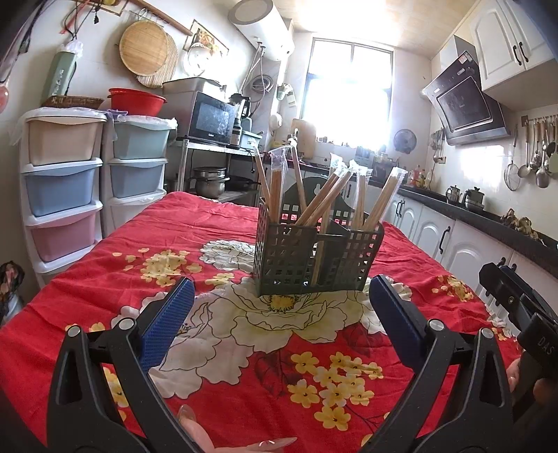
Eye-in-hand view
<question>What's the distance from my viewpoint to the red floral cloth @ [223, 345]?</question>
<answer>About 17.9 cm</answer>
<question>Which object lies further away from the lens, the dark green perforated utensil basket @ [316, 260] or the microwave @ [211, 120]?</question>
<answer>The microwave</answer>
